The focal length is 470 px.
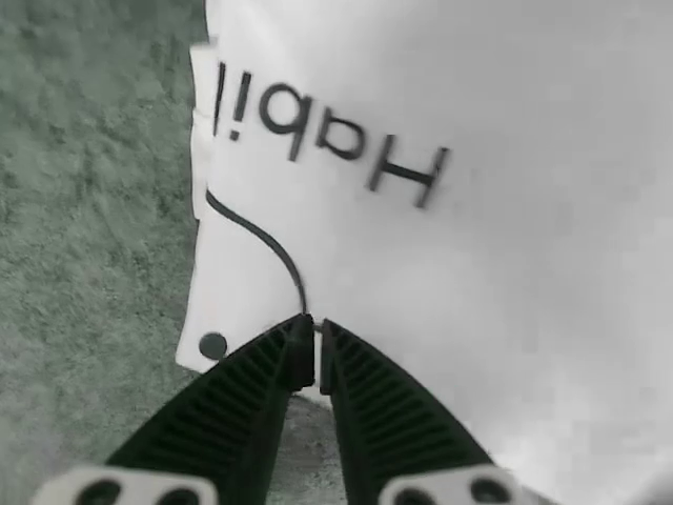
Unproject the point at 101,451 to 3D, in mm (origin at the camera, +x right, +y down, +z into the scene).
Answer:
(-129, 104, 250)

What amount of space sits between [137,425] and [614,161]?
0.238 metres

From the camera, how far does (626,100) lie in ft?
0.480

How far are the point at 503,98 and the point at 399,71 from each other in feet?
0.111

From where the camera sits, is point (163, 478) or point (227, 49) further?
point (227, 49)

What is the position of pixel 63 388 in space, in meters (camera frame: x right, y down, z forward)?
(-0.135, 0.065, 0.226)

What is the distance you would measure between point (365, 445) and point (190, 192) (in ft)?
0.384

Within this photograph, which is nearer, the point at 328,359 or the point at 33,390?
the point at 328,359

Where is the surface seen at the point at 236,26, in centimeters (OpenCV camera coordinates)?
(-3.3, -6.8, 14.3)

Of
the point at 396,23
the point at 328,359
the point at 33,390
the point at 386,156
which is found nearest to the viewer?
the point at 328,359

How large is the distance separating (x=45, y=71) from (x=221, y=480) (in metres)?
0.144

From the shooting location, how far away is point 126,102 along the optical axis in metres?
0.156

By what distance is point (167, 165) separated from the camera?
16.6cm

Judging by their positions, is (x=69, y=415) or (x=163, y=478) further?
(x=69, y=415)

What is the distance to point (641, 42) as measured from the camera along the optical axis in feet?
0.452

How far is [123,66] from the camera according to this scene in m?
0.151

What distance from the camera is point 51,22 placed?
0.146 m

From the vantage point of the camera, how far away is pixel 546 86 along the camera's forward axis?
14.6cm

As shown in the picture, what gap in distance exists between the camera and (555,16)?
0.447ft

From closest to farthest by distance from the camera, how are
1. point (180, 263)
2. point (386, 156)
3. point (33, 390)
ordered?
point (386, 156), point (180, 263), point (33, 390)

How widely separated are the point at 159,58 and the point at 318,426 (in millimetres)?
170

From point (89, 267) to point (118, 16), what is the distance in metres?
0.096

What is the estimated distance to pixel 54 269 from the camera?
0.192 metres
